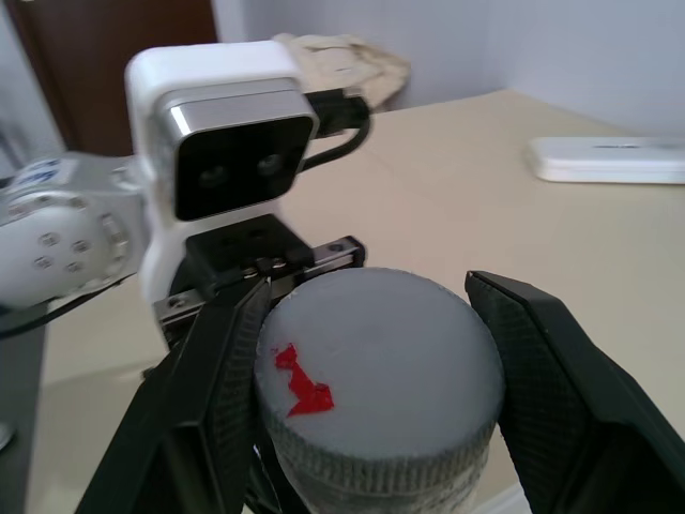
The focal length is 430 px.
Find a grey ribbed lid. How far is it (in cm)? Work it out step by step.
Pixel: (405, 358)
Opposite edges: (260, 399), (502, 376)
Apparent span = sqrt((502 - 260)^2 + (399 - 376)^2) = 243 px
True span: about 4.3 cm
Distance from the camera = focal length * true span / apparent span = 430 * 4.3 / 243 = 7.6 cm
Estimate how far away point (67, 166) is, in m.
0.19
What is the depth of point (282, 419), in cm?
7.1
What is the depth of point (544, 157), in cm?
51.9
